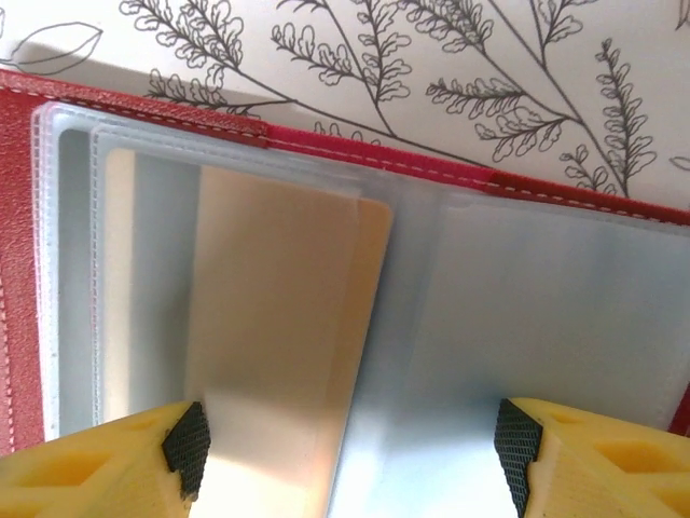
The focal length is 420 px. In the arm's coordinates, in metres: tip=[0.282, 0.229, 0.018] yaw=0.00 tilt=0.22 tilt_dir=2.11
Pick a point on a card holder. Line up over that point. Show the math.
Card holder: pixel (16, 270)
Going straight down, the gripper lands at: (353, 419)
Error right in the picture ≈ -0.072 m
Error up in the picture ≈ 0.034 m
Picture right, in the arm's axes = (cos(yaw), sin(yaw)) = (cos(0.00), sin(0.00)) = (1.000, 0.000)
Picture up, in the arm's axes = (-sin(yaw), cos(yaw)) = (0.000, 1.000)
Move = error right × picture right + error up × picture up = -0.072 × (1.000, 0.000) + 0.034 × (0.000, 1.000) = (-0.072, 0.034) m
Goal = tip + move = (0.282, 0.229) + (-0.072, 0.034) = (0.210, 0.263) m
Length of the move = √((-0.072)² + 0.034²) = 0.080 m
Lined up before the move (within 0.02 m)? 0.080 ≥ 0.02, so no
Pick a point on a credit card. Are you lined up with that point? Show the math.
Credit card: pixel (279, 324)
Going straight down, the gripper lands at: (353, 419)
Error right in the picture ≈ -0.014 m
Error up in the picture ≈ 0.024 m
Picture right, in the arm's axes = (cos(yaw), sin(yaw)) = (cos(0.00), sin(0.00)) = (1.000, 0.000)
Picture up, in the arm's axes = (-sin(yaw), cos(yaw)) = (0.000, 1.000)
Move = error right × picture right + error up × picture up = -0.014 × (1.000, 0.000) + 0.024 × (0.000, 1.000) = (-0.014, 0.024) m
Goal = tip + move = (0.282, 0.229) + (-0.014, 0.024) = (0.268, 0.253) m
Length of the move = √((-0.014)² + 0.024²) = 0.028 m
Lined up (within 0.02 m)? 0.028 ≥ 0.02, so no
